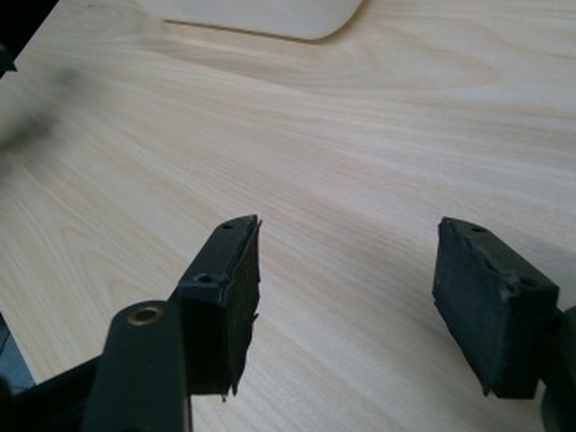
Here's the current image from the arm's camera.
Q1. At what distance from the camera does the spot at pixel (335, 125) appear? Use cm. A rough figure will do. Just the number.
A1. 19

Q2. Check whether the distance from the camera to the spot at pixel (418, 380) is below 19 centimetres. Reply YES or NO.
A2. YES

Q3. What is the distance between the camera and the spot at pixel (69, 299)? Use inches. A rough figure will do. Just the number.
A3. 10

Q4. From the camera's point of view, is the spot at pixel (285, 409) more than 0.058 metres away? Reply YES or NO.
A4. YES

